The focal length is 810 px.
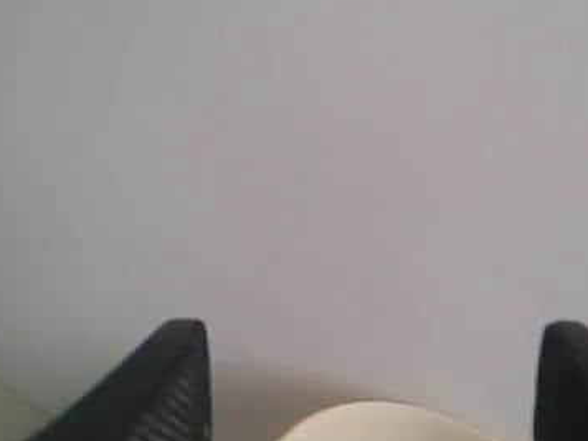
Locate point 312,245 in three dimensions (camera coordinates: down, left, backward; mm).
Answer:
(11, -9, -367)

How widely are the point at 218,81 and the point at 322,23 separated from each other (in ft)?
0.208

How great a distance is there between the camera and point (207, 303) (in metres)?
0.419

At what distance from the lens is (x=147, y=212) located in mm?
420

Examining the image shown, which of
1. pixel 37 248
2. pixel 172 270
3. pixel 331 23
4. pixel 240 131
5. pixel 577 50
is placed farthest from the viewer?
pixel 37 248

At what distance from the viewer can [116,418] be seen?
0.299 feet

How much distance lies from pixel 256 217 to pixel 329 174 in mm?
49

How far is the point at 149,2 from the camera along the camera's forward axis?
0.367 meters

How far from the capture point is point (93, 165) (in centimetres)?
42.9

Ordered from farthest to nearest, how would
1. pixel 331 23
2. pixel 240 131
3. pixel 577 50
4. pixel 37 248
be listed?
pixel 37 248
pixel 240 131
pixel 331 23
pixel 577 50

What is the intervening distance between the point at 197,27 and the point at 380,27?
0.092 metres

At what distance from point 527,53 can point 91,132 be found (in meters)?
0.234

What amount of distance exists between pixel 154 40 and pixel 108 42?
1.15 inches

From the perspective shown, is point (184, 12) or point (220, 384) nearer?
point (184, 12)

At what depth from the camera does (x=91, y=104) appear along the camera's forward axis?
41.3 cm

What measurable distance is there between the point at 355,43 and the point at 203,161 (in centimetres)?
10.5

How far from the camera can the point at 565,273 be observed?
300 mm

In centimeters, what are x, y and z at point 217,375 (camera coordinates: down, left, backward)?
(7.9, 3.9, -43.3)

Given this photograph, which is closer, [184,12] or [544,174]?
[544,174]

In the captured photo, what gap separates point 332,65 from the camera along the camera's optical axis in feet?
1.065

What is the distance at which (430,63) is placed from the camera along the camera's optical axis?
0.300 meters

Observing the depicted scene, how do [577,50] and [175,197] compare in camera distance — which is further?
[175,197]

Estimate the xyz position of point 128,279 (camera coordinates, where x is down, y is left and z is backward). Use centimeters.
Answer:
(3.1, 8.7, -44.8)
